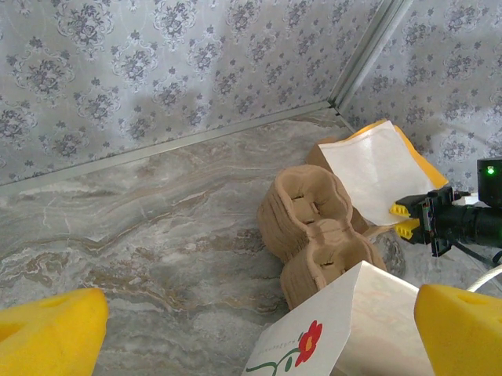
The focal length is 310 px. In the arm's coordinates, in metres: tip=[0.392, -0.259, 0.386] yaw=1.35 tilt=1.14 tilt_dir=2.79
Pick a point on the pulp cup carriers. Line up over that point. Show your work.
Pulp cup carriers: pixel (314, 227)
Where the gripper would land: below the picture
Gap right in the picture ≈ 0.139 m
Gap up in the picture ≈ 0.183 m
Picture right, in the arm's axes = (cos(yaw), sin(yaw)) = (cos(1.35), sin(1.35)) = (0.219, 0.976)
Picture up, in the arm's axes = (-sin(yaw), cos(yaw)) = (-0.976, 0.219)
Move = gap right × picture right + gap up × picture up = 0.139 × (0.219, 0.976) + 0.183 × (-0.976, 0.219) = (-0.148, 0.176) m
New position = tip + move = (0.392, -0.259) + (-0.148, 0.176) = (0.244, -0.083) m
Length of the move = √((-0.148)² + 0.176²) = 0.230 m
Lined up already (within 0.02 m)? 0.230 ≥ 0.02, so no
